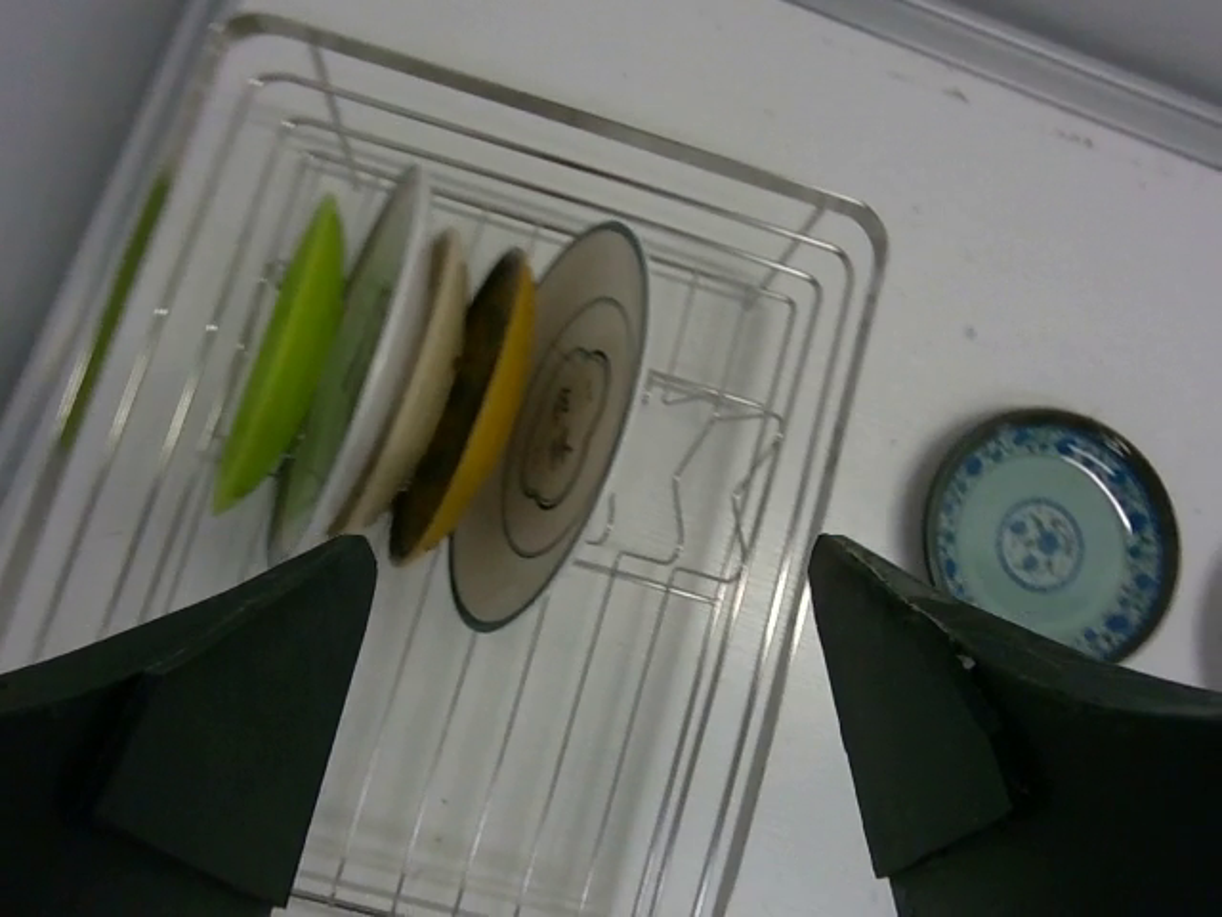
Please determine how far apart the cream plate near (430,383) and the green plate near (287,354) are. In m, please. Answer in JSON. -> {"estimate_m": 0.054}
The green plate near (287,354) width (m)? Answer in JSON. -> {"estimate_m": 0.024}
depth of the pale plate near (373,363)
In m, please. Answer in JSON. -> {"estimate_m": 0.246}
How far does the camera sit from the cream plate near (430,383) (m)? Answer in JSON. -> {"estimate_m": 0.270}
